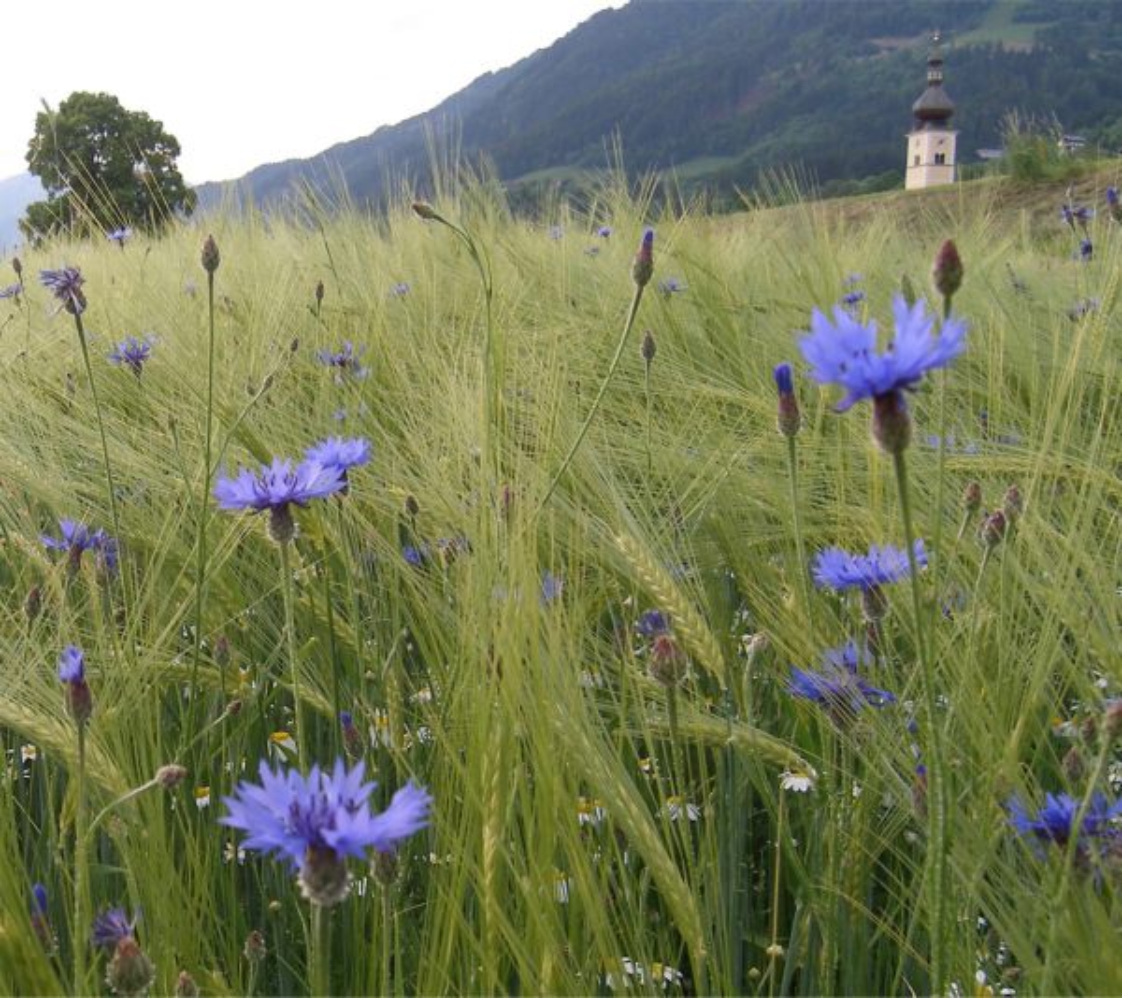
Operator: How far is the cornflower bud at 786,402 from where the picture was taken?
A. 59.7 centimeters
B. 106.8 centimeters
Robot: A
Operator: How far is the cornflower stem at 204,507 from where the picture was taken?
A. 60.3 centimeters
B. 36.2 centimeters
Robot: A
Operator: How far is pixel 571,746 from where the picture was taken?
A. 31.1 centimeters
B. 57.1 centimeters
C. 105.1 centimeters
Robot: B
